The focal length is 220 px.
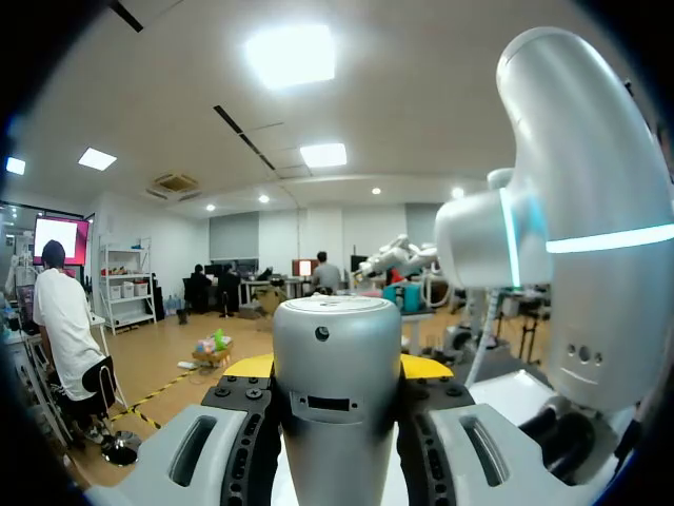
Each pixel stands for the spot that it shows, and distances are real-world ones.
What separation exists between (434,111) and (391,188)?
7.626 feet

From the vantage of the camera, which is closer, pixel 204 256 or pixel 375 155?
pixel 375 155

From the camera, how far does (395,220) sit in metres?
4.713

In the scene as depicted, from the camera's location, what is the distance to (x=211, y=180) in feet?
10.640

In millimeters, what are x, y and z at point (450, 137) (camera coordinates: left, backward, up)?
(-1405, -2340, 1609)

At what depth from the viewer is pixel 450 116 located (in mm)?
1892

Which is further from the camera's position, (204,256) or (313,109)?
(204,256)

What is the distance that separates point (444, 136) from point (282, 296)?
326.0 cm

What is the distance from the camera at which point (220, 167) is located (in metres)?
2.828

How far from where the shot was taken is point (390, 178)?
146.55 inches

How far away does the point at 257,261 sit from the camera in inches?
190.66

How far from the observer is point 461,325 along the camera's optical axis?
2.019 m

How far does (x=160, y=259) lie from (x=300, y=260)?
318.0cm

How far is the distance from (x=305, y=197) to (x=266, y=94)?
294.0cm

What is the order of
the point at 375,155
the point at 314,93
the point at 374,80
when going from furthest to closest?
the point at 375,155
the point at 314,93
the point at 374,80

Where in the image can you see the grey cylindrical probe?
(337, 342)

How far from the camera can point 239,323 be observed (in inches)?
150.46

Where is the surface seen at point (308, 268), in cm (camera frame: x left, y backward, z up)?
(69.3, -448.1, -14.7)
